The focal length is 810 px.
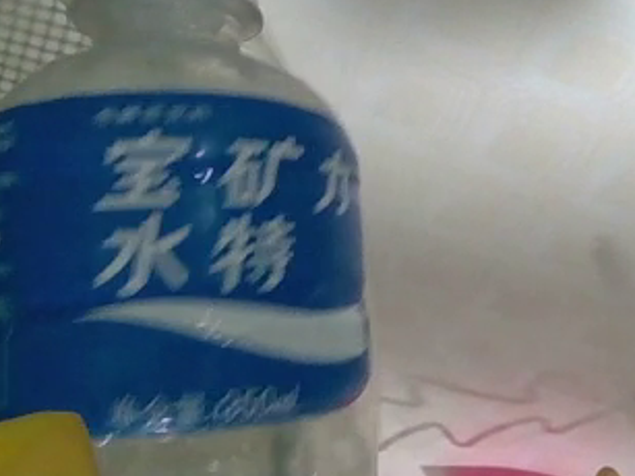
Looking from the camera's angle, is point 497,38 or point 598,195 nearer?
point 497,38

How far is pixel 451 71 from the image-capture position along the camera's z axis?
292mm

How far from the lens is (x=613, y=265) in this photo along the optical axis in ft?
1.131

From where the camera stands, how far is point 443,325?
0.412 metres

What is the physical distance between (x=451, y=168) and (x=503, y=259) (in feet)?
0.192

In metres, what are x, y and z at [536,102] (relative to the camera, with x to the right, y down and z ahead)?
(0.081, -0.050, 0.290)

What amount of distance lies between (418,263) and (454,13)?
140mm

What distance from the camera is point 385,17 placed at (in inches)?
11.10

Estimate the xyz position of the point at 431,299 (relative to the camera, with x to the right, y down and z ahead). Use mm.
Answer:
(57, 30, 398)

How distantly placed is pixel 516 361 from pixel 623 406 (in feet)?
0.215

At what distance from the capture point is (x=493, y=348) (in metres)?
0.416

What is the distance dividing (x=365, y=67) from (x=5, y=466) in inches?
9.50

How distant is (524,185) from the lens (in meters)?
0.324

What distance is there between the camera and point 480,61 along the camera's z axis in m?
0.284

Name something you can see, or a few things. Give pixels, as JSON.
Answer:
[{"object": "blue-label bottle", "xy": [170, 311]}]

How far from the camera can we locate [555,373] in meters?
0.418

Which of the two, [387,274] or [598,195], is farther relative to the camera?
[387,274]
